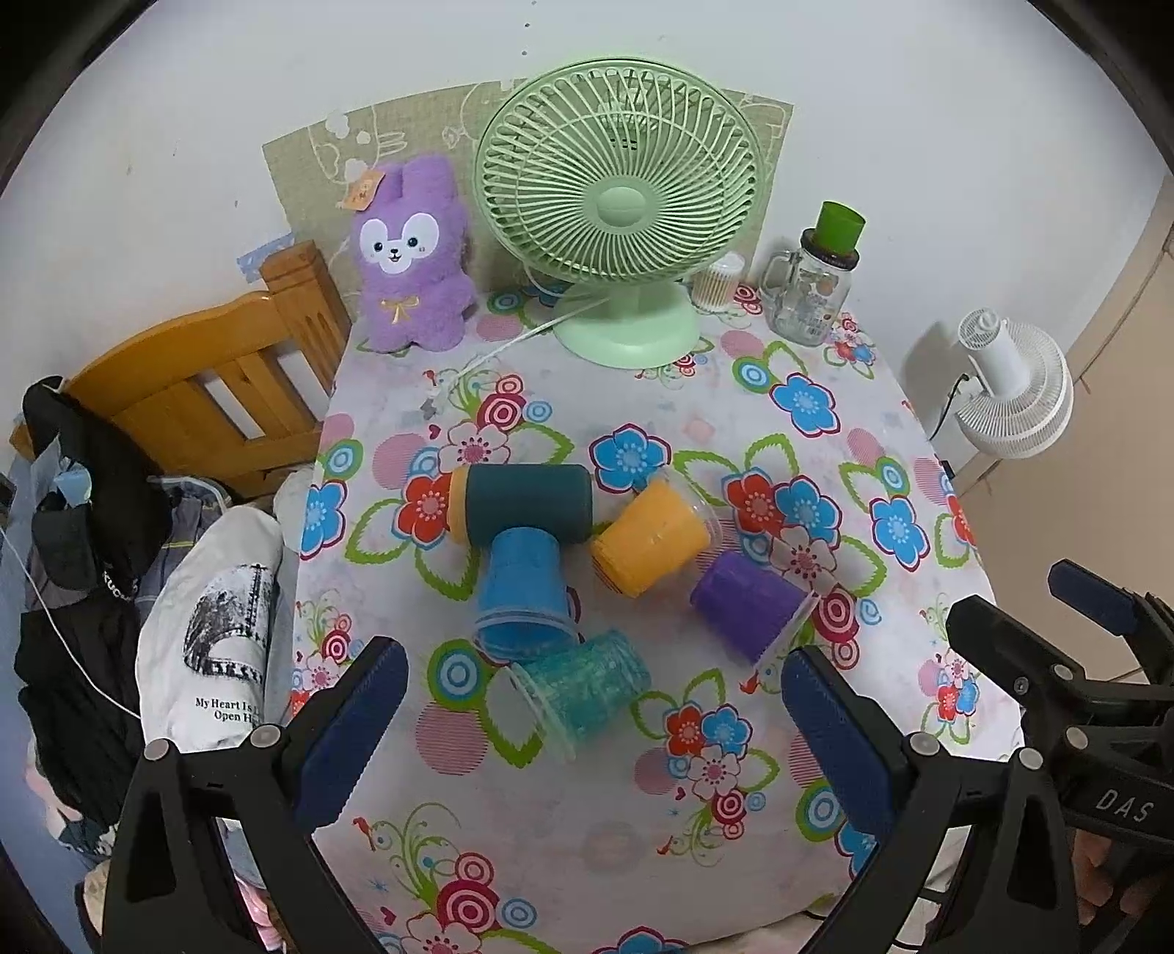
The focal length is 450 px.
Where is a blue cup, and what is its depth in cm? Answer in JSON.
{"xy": [522, 590], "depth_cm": 29.5}
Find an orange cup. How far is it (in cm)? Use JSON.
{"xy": [654, 540], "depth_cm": 32.0}
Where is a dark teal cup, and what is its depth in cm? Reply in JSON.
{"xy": [525, 503], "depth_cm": 33.8}
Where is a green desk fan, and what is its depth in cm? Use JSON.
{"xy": [620, 205], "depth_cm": 26.2}
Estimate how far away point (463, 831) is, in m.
0.268
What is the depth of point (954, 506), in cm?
40.7
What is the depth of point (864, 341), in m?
0.527
